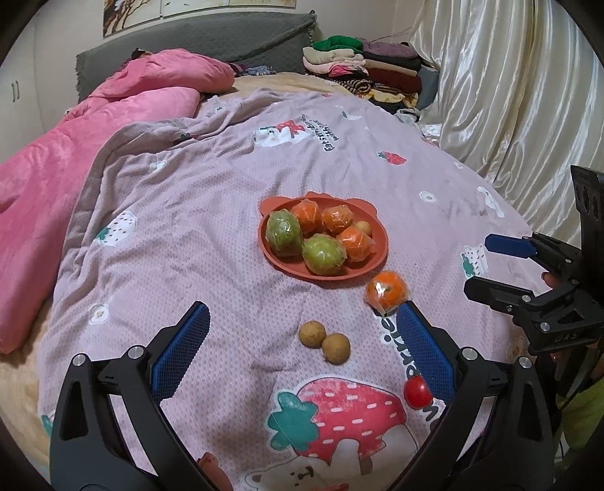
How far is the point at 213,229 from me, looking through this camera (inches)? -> 10.7
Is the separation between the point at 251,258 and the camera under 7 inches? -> nope
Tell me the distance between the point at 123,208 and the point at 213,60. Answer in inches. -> 33.7
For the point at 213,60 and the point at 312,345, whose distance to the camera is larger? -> point at 213,60
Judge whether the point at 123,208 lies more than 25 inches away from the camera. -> nope
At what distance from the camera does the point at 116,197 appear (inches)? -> 10.9
